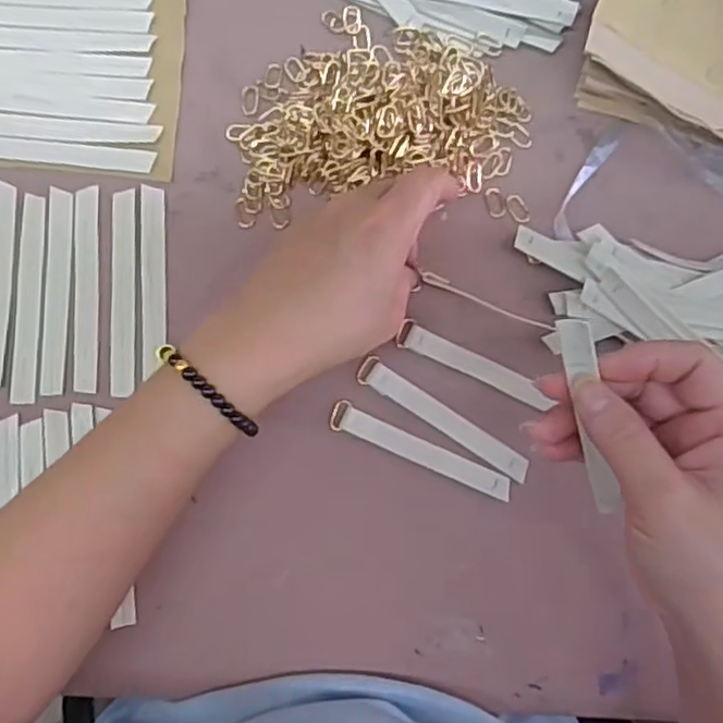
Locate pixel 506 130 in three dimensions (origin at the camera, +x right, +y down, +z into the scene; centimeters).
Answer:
(8.4, -13.4, 41.0)

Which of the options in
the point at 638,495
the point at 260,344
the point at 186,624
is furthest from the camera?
the point at 186,624

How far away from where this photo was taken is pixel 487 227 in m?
0.41

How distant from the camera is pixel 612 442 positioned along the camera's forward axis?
0.28 metres

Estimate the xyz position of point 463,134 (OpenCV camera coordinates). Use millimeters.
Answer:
(58, -129, 404)

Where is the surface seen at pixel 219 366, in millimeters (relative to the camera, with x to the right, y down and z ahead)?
(-60, 2, 301)

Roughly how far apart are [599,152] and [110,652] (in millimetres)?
384

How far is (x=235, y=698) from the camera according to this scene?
0.37m

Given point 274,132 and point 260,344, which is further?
point 274,132

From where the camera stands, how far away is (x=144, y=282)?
15.59 inches

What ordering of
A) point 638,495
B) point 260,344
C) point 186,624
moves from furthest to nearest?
1. point 186,624
2. point 260,344
3. point 638,495

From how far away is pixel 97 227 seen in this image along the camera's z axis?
0.40 metres

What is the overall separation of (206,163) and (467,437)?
0.21 meters

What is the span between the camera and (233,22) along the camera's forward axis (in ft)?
1.36

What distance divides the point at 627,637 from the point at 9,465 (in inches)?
13.64

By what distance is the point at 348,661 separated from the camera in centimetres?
38.0

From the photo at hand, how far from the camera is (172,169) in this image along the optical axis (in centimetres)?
40.4

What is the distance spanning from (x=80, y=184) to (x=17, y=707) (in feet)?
0.87

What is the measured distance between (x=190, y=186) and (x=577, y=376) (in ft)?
0.79

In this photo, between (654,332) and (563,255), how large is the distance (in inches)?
2.43

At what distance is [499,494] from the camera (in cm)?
38.7

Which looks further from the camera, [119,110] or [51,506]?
[119,110]
